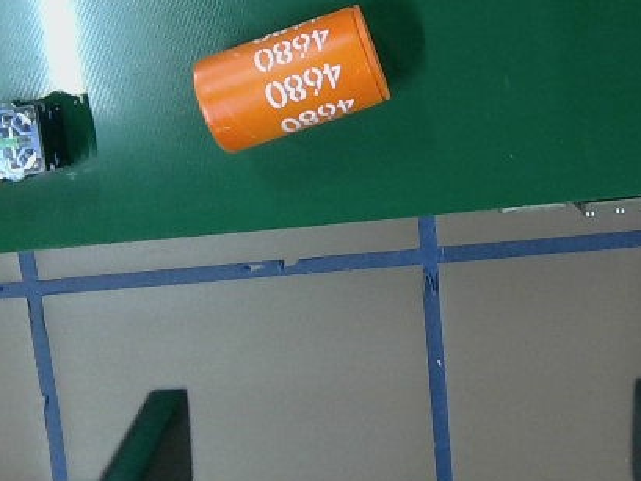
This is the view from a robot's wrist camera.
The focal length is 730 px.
Q: How far is the glossy dark-green conveyor belt from me, looking through this camera?
A. 16.5 cm
B. 7.8 cm
C. 3.7 cm
D. 34.6 cm
A: D. 34.6 cm
Q: What width must the gripper clear to close on the smooth orange cylinder?
A. 1.4 cm
B. 4.5 cm
C. 2.5 cm
A: B. 4.5 cm
Q: Figure out the length of the smooth orange cylinder.
A. 17.7 cm
B. 3.8 cm
C. 8.2 cm
A: C. 8.2 cm
